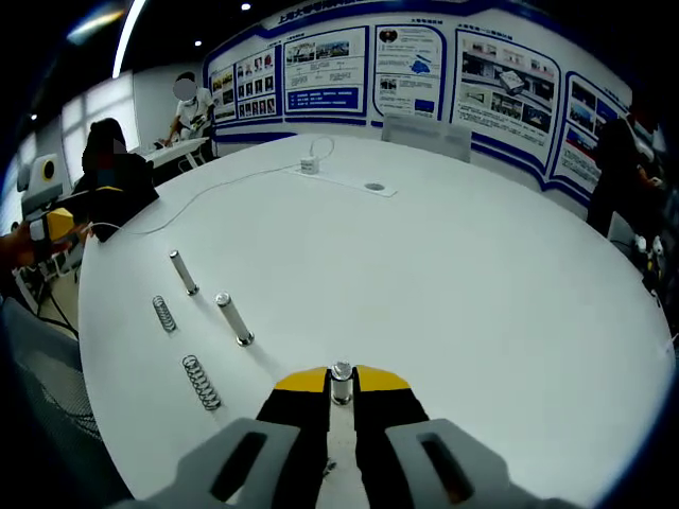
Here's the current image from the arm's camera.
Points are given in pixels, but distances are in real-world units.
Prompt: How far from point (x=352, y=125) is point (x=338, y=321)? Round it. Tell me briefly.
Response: That's roughly 238 cm.

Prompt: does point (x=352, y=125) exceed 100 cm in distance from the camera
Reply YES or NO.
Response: YES

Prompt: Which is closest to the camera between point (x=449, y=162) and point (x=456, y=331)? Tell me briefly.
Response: Point (x=456, y=331) is closer to the camera.

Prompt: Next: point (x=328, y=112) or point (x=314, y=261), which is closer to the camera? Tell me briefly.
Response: Should be point (x=314, y=261).

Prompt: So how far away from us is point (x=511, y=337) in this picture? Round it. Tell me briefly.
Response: Point (x=511, y=337) sits about 18 cm away.

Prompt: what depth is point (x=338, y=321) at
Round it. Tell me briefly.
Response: Somewhere near 20 cm.

